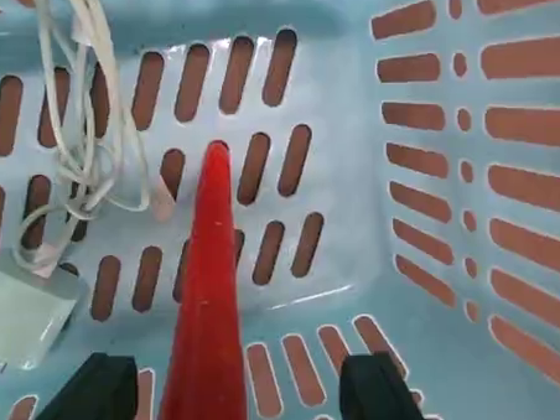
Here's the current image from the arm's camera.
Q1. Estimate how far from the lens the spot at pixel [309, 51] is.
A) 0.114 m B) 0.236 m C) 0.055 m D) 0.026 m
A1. B

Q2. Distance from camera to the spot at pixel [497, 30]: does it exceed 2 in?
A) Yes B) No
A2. A

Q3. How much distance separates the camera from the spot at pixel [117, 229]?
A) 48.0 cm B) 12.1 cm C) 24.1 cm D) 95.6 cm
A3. C

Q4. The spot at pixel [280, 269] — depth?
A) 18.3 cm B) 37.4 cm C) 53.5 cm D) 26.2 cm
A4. D

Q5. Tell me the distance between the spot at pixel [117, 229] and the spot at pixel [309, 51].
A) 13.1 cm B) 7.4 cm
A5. A

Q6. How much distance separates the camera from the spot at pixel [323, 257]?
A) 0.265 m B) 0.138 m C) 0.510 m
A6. A

